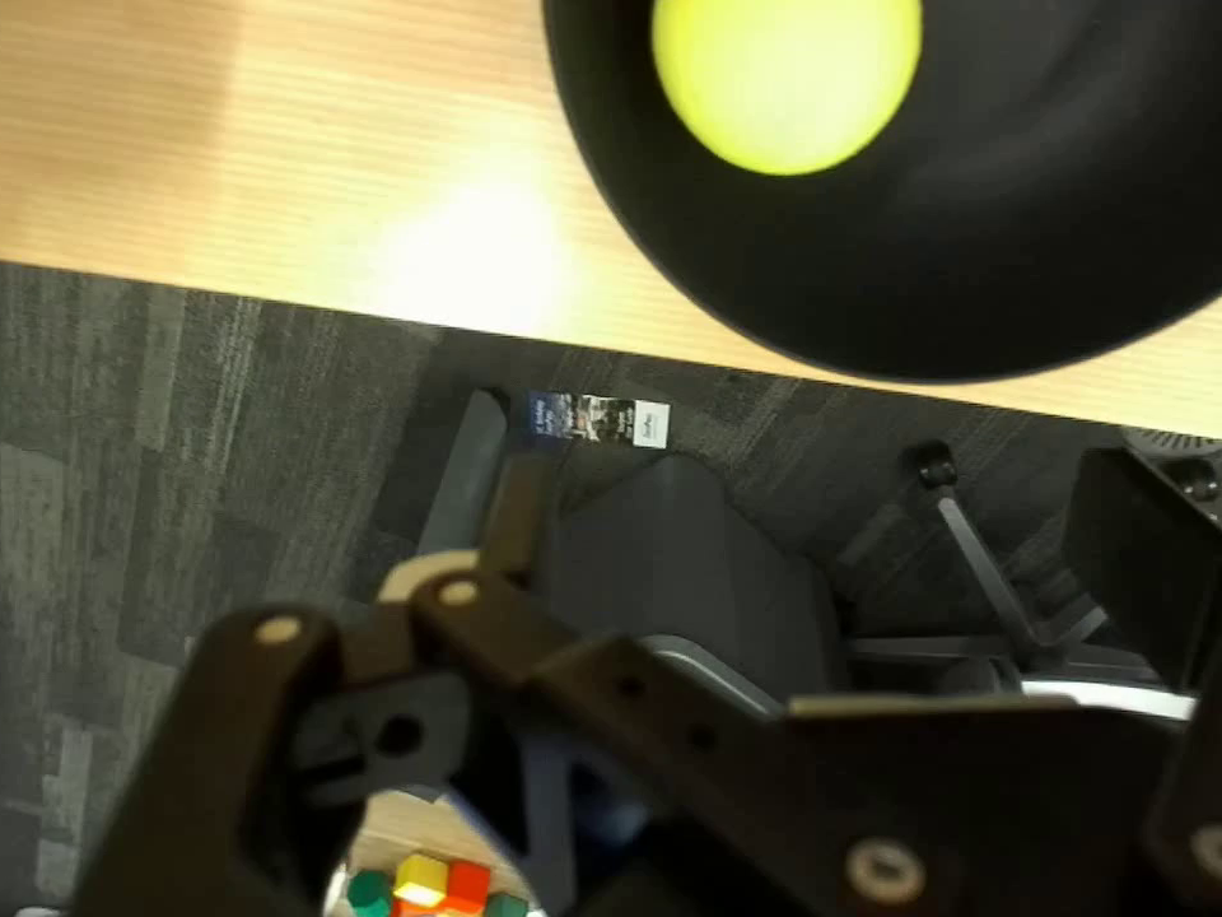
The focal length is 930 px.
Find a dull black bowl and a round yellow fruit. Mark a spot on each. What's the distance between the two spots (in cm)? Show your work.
Dull black bowl: pixel (1123, 142), depth ≈ 23.9 cm
Round yellow fruit: pixel (783, 71), depth ≈ 19.5 cm
Difference in the image plane ≈ 9.2 cm
Depth difference = 23.9 - 19.5 = 4.4 cm
Distance = √(difference in the image plane² + depth difference²) = √(9.2² + 4.4²) = 10.2 cm
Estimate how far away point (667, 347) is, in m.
0.31
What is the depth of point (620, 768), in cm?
8.2
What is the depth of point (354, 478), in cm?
159.9
